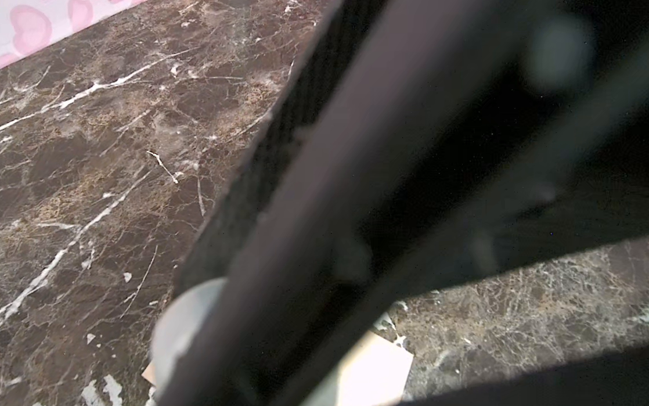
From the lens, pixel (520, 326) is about 33.5 centimetres away.
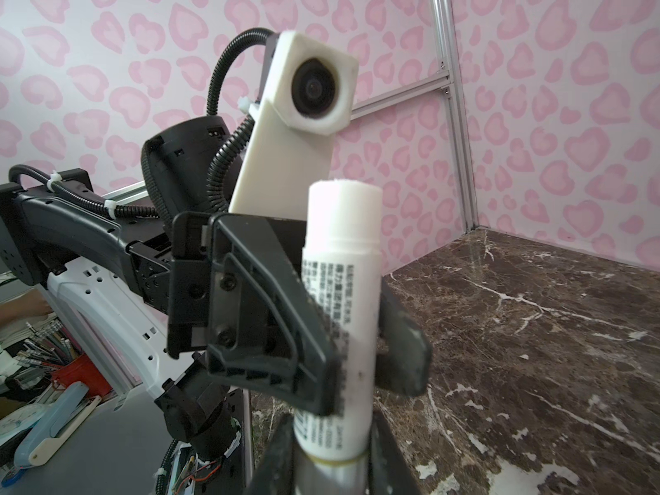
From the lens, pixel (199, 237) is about 13.1 centimetres away.
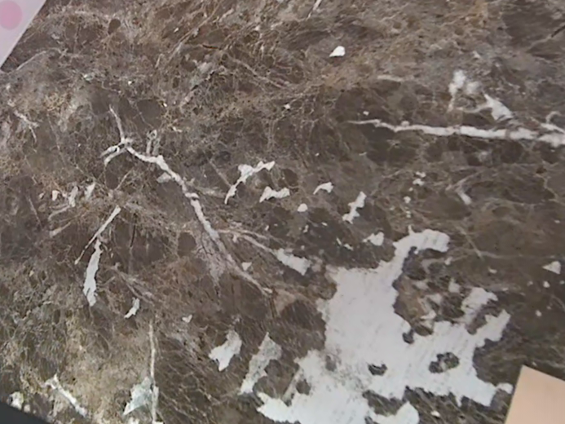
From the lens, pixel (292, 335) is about 34.2 centimetres away.
